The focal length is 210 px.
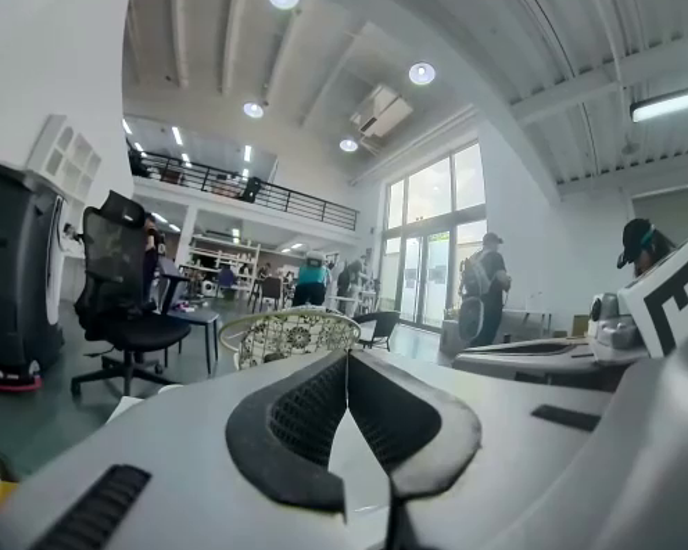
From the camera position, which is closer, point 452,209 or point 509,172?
point 509,172

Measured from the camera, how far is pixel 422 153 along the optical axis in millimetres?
4618

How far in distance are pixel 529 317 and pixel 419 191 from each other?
4033 millimetres

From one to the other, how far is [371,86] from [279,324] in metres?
5.596

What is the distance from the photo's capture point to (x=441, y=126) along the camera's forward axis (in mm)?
3729

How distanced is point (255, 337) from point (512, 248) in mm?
3692

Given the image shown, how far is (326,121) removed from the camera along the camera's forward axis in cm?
488.5

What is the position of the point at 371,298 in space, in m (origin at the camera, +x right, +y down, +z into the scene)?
(0.729, 0.646, 5.662)

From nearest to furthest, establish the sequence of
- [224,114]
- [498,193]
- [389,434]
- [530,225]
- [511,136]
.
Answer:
[389,434] → [511,136] → [530,225] → [498,193] → [224,114]

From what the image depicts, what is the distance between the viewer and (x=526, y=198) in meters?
2.564

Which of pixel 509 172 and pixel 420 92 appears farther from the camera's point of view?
pixel 420 92

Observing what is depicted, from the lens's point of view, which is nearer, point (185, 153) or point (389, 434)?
point (389, 434)

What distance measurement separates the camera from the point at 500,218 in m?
2.995

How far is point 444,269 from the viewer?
4.377 meters

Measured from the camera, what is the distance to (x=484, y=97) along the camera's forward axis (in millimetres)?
1090

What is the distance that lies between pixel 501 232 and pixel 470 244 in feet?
2.936

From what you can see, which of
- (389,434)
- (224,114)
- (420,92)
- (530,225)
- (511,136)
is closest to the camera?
(389,434)

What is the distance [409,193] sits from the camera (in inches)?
213.56

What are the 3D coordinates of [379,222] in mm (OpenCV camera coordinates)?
(1066, -1572, 6078)

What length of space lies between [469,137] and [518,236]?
2628 mm

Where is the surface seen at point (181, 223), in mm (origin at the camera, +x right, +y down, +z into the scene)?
(-4374, -1263, 4665)

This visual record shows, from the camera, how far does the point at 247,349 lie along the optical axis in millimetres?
600

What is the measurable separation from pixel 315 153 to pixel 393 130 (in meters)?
2.369
